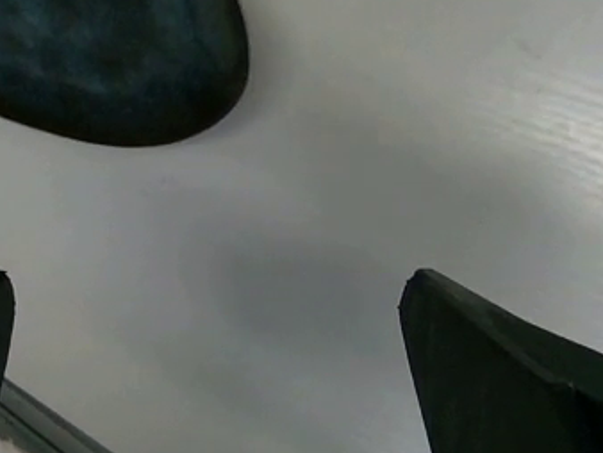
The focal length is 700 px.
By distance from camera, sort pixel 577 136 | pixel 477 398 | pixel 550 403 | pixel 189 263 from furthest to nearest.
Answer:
1. pixel 189 263
2. pixel 577 136
3. pixel 477 398
4. pixel 550 403

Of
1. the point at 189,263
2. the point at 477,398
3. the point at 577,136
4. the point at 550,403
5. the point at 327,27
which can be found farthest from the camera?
the point at 189,263

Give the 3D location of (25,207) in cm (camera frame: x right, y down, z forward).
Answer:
(-13.4, -0.9, 32.8)

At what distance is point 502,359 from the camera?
4.12 inches

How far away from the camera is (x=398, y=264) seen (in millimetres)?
279

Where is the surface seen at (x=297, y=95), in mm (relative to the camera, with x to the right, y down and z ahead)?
(-2, -53, 286)

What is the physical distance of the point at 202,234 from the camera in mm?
302

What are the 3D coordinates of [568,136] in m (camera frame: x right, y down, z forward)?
(0.094, -0.032, 0.259)

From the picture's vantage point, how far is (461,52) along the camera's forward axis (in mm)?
267

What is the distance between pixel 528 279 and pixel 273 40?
0.443ft

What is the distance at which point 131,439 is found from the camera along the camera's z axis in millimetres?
320

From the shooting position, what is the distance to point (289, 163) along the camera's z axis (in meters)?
0.288

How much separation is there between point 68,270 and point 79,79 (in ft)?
0.312

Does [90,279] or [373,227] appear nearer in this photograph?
[373,227]

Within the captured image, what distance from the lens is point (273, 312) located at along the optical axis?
0.968ft

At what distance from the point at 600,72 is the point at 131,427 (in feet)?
0.794

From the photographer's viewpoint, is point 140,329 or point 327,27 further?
point 140,329

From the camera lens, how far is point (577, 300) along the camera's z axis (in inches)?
10.33

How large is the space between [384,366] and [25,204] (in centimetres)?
18.3

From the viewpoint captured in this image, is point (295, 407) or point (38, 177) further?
point (38, 177)

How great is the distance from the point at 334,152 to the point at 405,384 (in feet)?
0.310

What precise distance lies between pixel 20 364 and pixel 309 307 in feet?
0.497

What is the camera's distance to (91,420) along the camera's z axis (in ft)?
1.068
